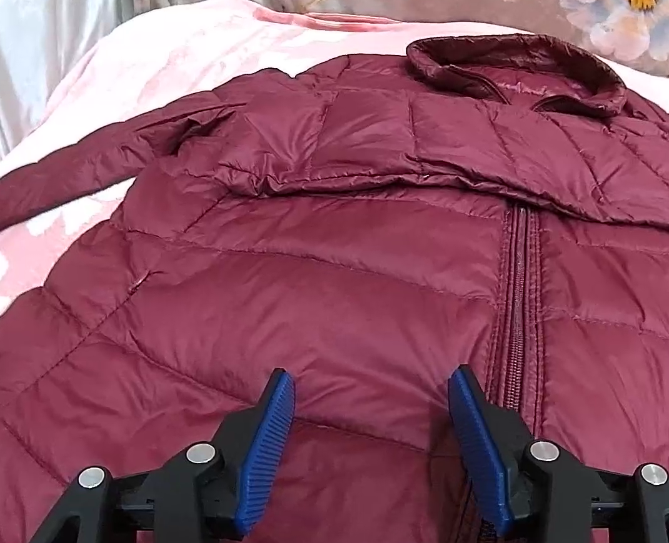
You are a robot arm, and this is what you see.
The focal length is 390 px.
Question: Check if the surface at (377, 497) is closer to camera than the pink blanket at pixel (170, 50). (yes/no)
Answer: yes

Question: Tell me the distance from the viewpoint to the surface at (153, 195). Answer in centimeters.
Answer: Approximately 23.1 cm.

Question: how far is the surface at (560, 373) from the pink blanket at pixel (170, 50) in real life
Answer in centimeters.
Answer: Just about 61.0 cm.

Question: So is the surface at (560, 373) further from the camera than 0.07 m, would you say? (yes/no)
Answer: yes

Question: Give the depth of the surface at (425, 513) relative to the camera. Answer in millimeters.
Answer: The surface at (425, 513) sits about 82 mm away.

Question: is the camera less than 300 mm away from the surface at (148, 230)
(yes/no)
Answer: yes

